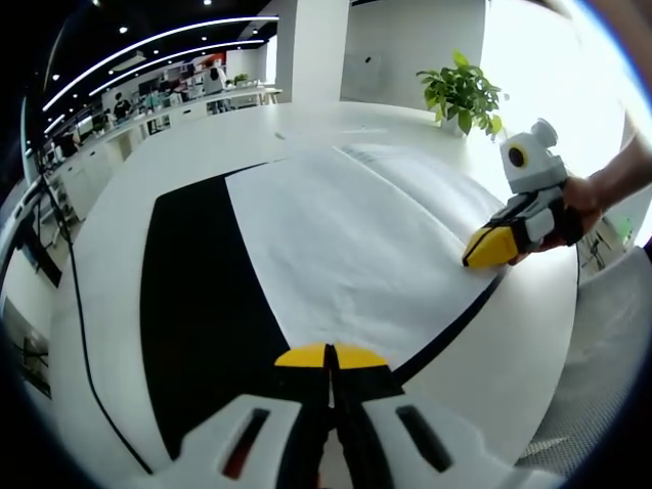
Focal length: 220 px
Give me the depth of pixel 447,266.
Roughly 167 mm.

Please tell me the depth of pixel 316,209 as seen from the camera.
Depth: 220 mm.

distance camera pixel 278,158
Depth: 327 mm.

